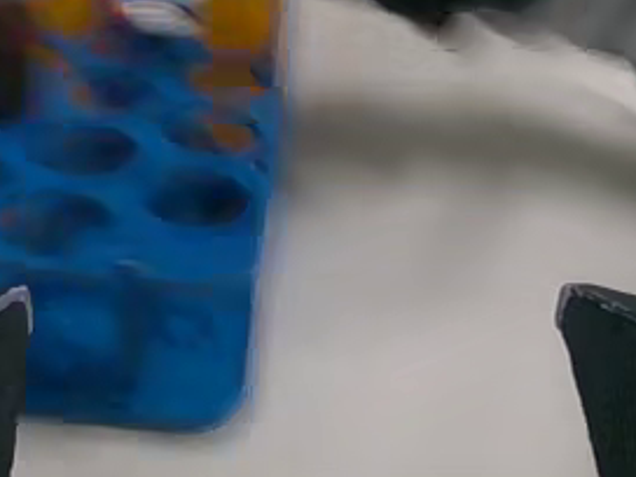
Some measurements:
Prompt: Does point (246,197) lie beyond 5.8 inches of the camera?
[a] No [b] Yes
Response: [b] Yes

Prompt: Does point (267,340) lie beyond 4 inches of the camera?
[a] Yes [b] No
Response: [a] Yes

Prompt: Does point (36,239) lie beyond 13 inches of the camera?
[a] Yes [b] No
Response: [b] No

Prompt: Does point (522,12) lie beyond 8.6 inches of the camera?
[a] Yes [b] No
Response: [a] Yes

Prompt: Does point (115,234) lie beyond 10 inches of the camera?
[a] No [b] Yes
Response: [a] No

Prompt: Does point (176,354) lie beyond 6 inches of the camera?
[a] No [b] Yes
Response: [b] Yes

